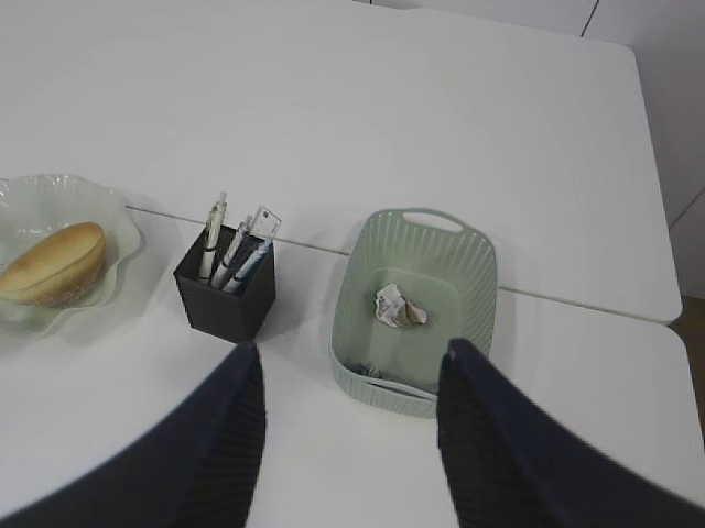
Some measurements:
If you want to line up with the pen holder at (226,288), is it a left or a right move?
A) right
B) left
B
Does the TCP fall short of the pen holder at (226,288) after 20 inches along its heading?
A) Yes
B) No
B
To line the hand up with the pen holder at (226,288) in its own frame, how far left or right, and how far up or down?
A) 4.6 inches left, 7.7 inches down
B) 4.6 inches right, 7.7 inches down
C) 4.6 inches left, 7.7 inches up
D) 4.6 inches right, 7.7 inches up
A
